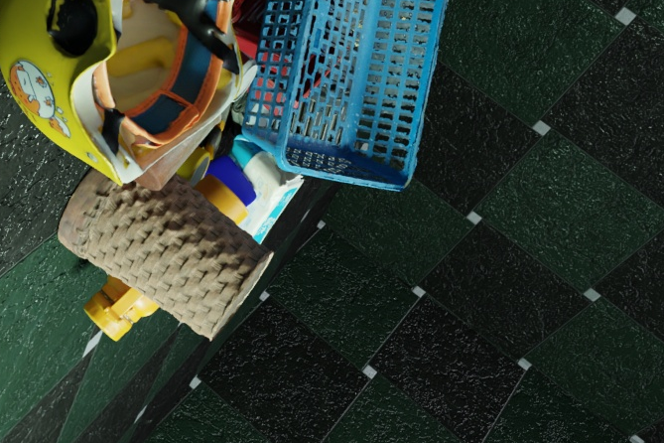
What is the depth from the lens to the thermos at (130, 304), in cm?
114.3
